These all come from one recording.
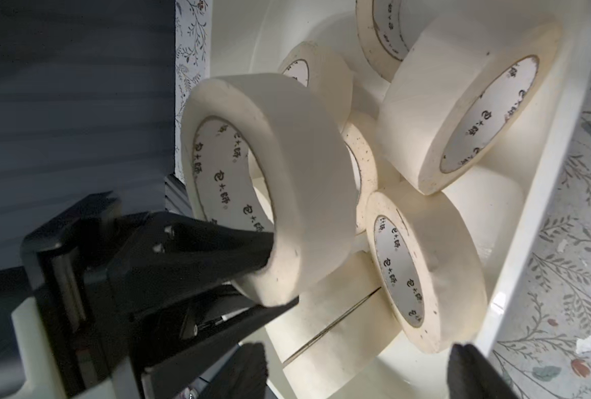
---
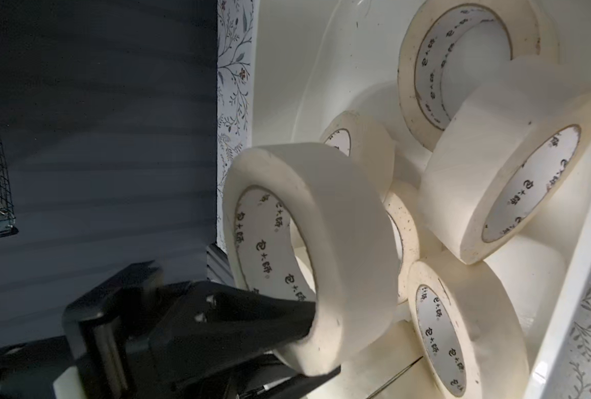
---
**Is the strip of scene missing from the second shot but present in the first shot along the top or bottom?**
bottom

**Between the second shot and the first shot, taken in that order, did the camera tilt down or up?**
down

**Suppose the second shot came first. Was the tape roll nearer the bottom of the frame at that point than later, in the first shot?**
yes

